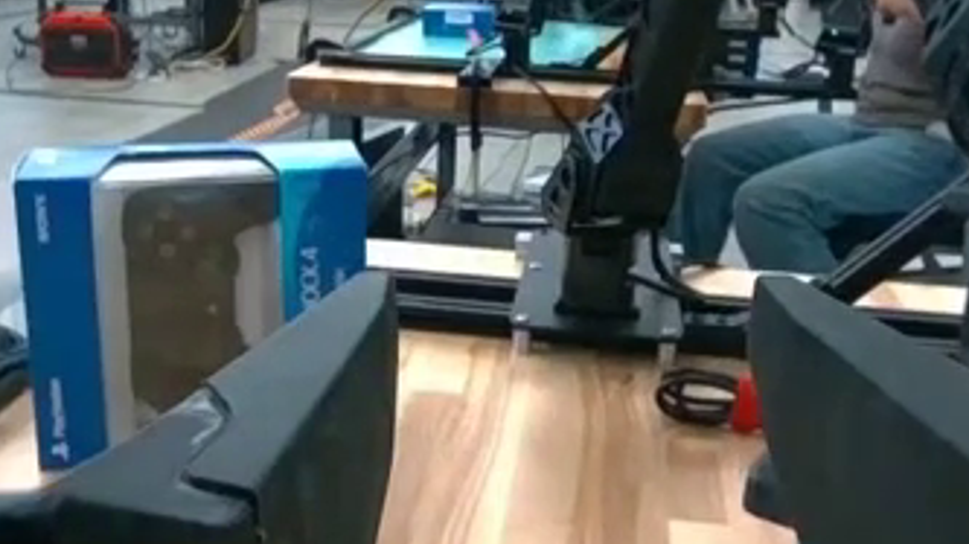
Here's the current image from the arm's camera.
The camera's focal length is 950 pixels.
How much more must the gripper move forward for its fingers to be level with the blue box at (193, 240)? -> ~370 mm.
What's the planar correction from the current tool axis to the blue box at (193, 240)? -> Left 186 mm, down 162 mm.
